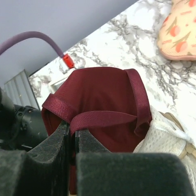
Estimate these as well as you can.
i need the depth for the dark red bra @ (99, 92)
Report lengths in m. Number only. 0.153
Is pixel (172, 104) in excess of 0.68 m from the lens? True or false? False.
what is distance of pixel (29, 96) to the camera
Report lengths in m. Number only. 0.549
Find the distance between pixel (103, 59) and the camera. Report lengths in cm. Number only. 52.6
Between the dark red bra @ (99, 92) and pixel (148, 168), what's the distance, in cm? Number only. 12.1
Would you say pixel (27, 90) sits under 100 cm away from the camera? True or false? True.
